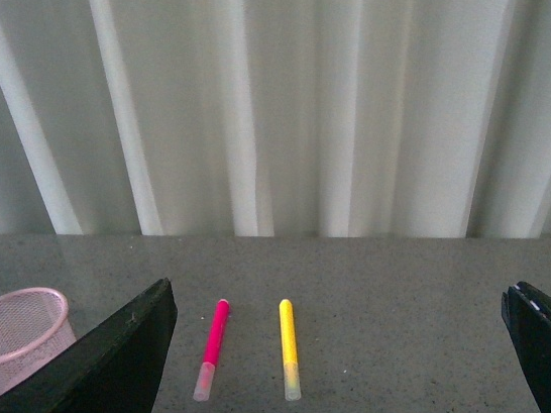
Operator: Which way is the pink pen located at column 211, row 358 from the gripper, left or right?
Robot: Left.
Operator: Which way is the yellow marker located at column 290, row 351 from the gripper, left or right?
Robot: Left.
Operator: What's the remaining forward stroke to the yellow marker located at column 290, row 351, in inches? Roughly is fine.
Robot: 8in.
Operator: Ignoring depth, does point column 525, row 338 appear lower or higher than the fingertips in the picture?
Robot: Lower.
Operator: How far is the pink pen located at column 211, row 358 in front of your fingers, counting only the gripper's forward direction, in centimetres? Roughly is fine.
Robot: 21cm.
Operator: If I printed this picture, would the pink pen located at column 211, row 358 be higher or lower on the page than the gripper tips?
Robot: Lower.
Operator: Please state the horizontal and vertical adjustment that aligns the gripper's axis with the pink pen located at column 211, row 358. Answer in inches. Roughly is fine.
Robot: 4in left; 11in down.
